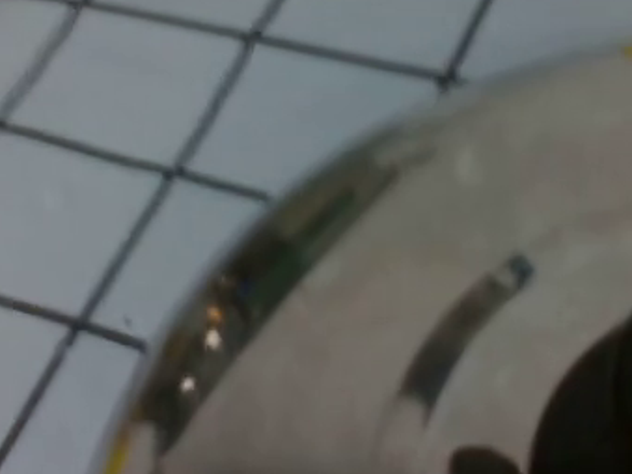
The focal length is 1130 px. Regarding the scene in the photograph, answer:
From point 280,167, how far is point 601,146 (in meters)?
0.077

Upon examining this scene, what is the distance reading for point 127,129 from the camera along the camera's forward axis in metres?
0.258

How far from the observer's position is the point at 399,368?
0.588 ft

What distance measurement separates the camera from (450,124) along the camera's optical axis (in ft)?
0.674

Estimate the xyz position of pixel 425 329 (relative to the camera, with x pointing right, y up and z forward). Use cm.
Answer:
(1.8, -1.5, 18.2)

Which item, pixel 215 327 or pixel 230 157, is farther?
pixel 230 157

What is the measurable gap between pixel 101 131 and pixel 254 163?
0.127 ft

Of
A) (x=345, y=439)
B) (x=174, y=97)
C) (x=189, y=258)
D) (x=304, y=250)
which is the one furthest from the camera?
(x=174, y=97)

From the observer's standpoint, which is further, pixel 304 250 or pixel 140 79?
pixel 140 79

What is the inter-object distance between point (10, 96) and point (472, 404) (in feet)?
0.490

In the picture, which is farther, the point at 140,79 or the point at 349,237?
the point at 140,79

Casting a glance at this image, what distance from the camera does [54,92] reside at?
0.270 m

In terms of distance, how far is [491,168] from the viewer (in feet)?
0.639

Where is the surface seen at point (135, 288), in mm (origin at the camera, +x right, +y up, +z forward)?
(-37, -11, 233)

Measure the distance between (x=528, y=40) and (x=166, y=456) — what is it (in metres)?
0.127

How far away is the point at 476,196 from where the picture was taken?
7.58 inches

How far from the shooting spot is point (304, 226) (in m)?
0.201

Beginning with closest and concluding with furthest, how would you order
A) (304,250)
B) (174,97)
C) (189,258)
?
(304,250)
(189,258)
(174,97)

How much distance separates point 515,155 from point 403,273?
29 mm

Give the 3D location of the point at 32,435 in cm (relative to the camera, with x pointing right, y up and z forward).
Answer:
(-5.4, -3.8, 21.8)

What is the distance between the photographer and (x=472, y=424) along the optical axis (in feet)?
0.568

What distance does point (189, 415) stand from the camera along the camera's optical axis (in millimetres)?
183
